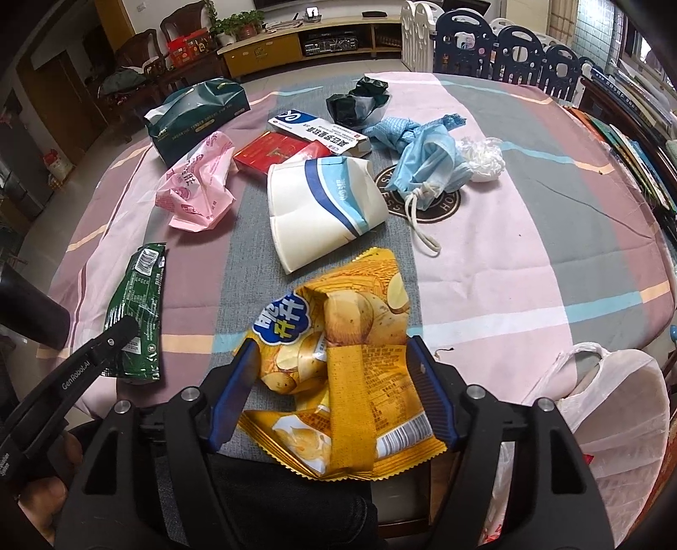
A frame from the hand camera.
Q: How far from the camera would you say the white-and-blue box at column 317, row 129 is? Roughly is fine. Use a full sentence.
A: The image puts the white-and-blue box at column 317, row 129 at a depth of 0.26 meters.
Q: Which is closest to the camera between the surface at column 390, row 353 and the pink bag at column 199, row 186? Use a full sentence.
A: Comparing the surface at column 390, row 353 and the pink bag at column 199, row 186, the smaller distance from the camera belongs to the surface at column 390, row 353.
Q: Is distance camera to the blue face mask at column 427, row 169 smaller than 0.15 meters? Yes or no?
A: No
Q: Is the camera more than 0.2 meters away from the red box at column 275, row 155? Yes or no?
A: Yes
Q: Looking at this photo, is the flattened white paper cup at column 322, row 207 farther from the camera than the crumpled yellow chip bag at column 343, row 360? Yes or no?
A: Yes
